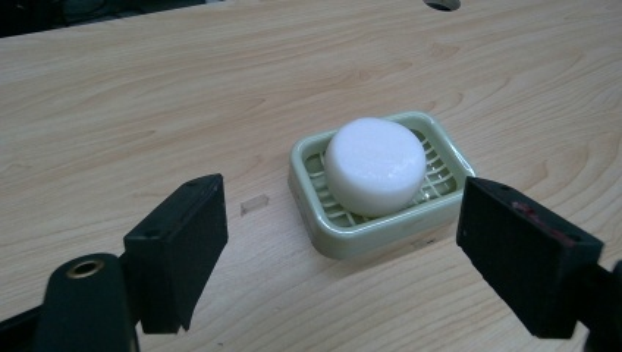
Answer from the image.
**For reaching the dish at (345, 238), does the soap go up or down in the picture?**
down

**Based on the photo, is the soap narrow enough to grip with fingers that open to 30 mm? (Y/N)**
N

